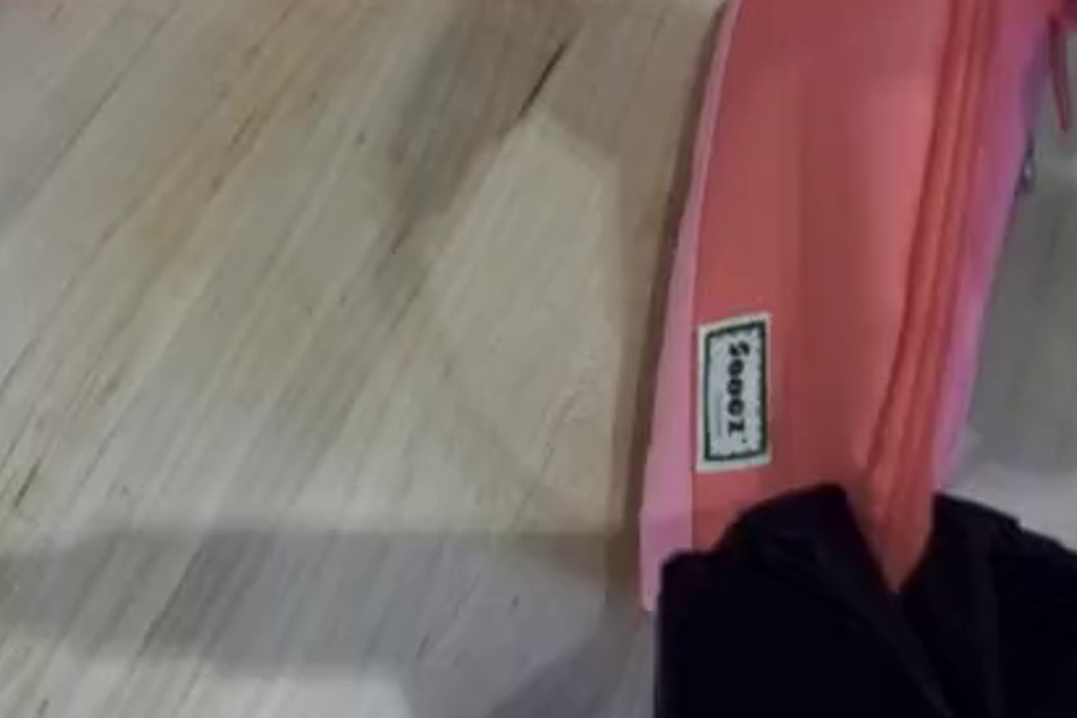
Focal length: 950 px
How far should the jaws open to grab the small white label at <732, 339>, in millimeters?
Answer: 16 mm
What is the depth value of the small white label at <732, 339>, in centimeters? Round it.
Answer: 22 cm
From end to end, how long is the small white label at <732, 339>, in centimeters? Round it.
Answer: 3 cm
